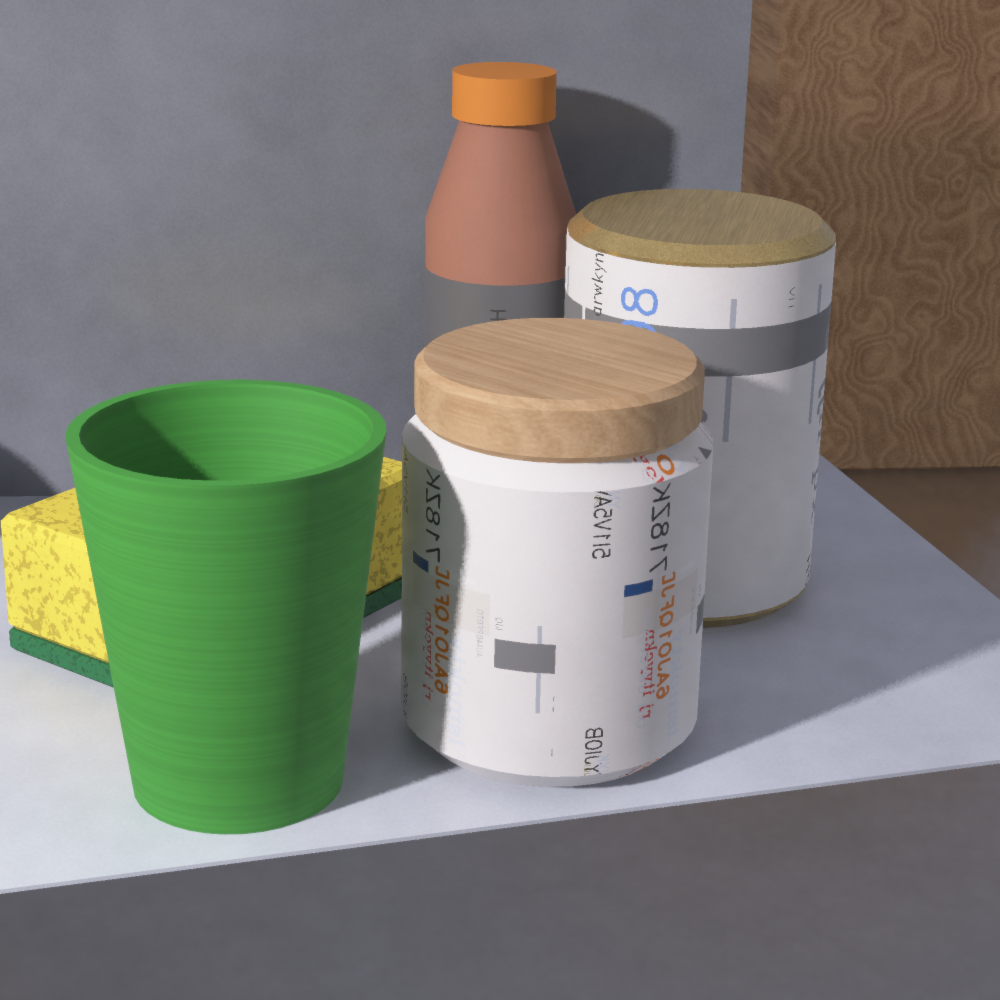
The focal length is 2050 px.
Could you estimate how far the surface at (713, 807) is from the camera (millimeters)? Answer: ~2087 mm
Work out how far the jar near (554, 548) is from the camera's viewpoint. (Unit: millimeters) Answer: ~462 mm
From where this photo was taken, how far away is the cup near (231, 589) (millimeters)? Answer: ~437 mm
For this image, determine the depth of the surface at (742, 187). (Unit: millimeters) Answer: ~3012 mm
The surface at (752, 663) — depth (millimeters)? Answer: ~556 mm
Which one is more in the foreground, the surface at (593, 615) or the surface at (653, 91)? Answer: The surface at (593, 615)
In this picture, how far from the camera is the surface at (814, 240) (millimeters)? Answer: ~550 mm
